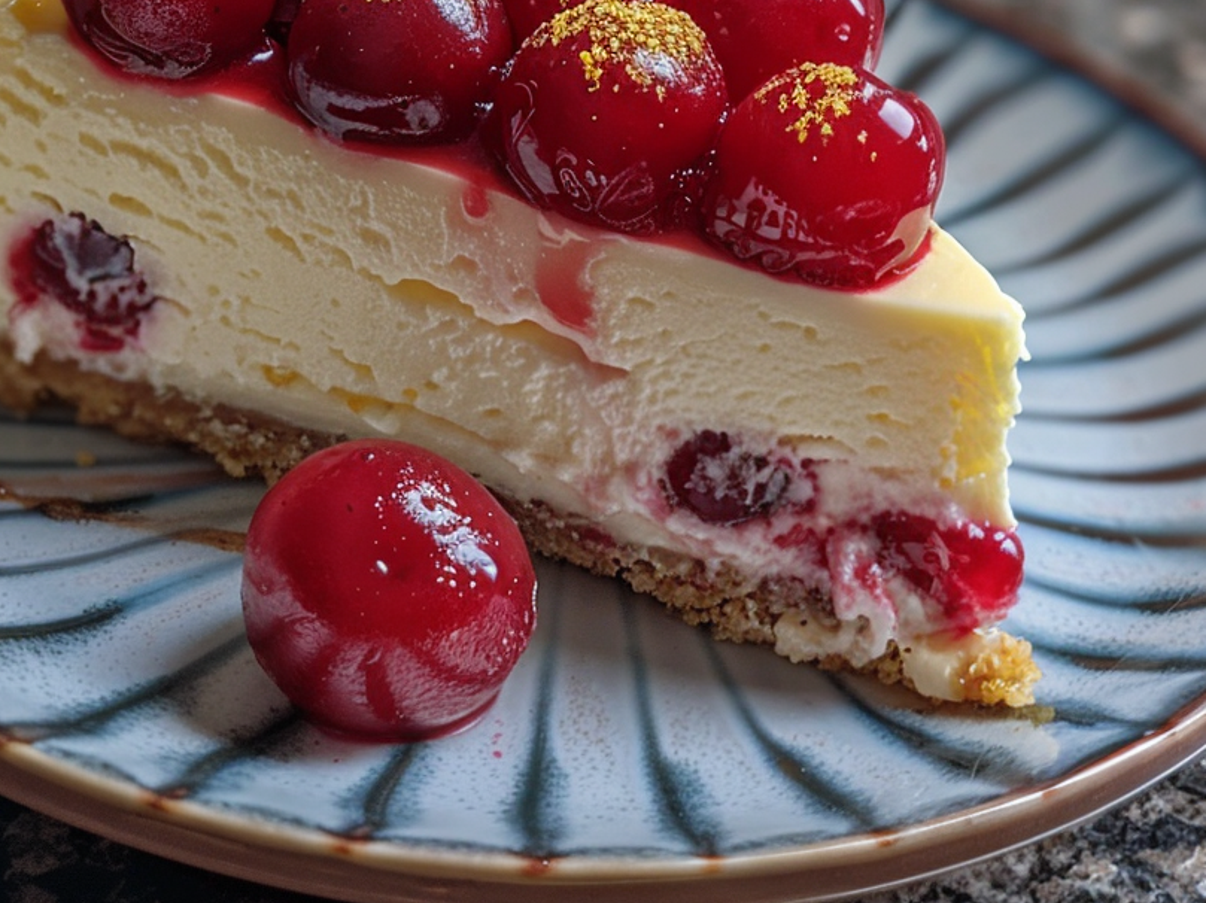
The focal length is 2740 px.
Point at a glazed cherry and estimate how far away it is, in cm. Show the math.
Location: (385, 592)
Edge pixels: (297, 467), (477, 717)
Apparent size = √((477 − 297)² + (717 − 467)²) = 308 px
Physical size ≈ 2.3 cm
Depth = focal length × physical size ÷ apparent size = 2740 × 2.3 ÷ 308 = 20.5 cm
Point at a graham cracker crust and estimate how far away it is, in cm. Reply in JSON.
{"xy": [276, 444], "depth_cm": 24.7}
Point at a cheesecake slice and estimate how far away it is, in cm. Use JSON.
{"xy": [443, 328], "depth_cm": 23.7}
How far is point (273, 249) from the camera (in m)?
0.24
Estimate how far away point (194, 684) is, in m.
0.21
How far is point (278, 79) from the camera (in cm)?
23.3
